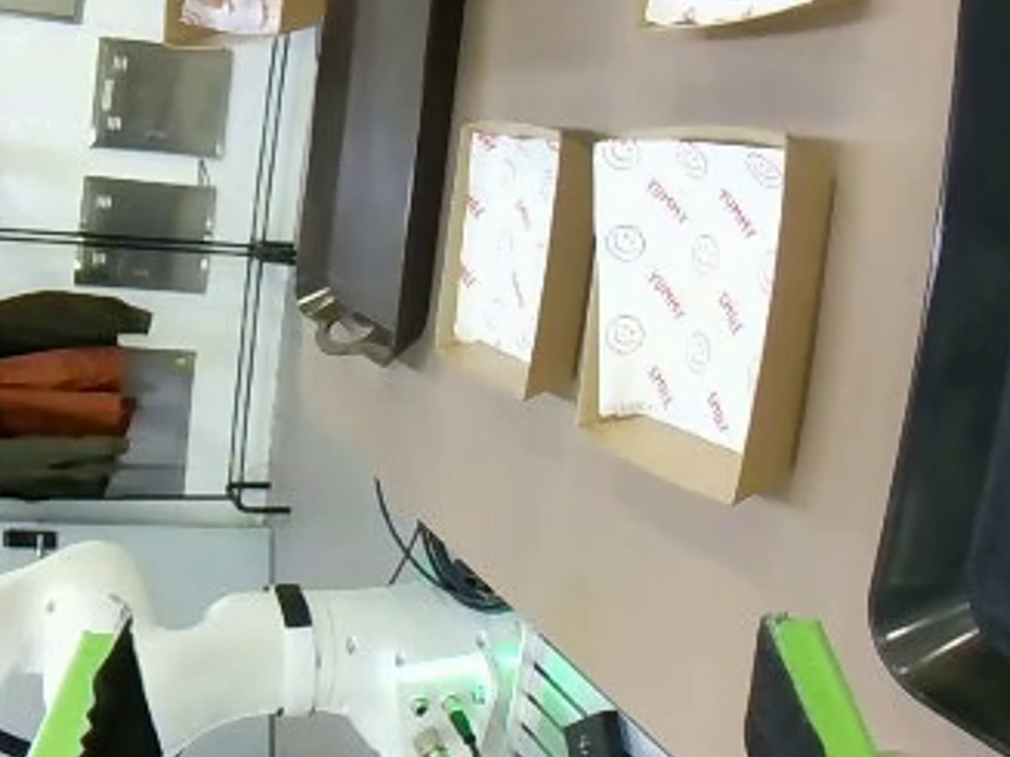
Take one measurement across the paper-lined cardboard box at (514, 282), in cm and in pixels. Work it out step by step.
True span ≈ 15.0 cm
Edge pixels: (500, 388), (535, 128)
Apparent span = √((535 - 500)² + (388 - 128)²) = 262 px
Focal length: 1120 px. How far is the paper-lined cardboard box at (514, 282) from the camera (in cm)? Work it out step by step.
Distance = focal length · true span / apparent span = 1120 · 15.0 / 262 = 64.1 cm
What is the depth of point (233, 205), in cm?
425.7
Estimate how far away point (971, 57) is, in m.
0.315
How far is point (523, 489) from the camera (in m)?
0.649
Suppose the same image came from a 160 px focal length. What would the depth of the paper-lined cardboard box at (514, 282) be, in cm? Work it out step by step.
Distance = focal length · true span / apparent span = 160 · 15.0 / 262 = 9.2 cm
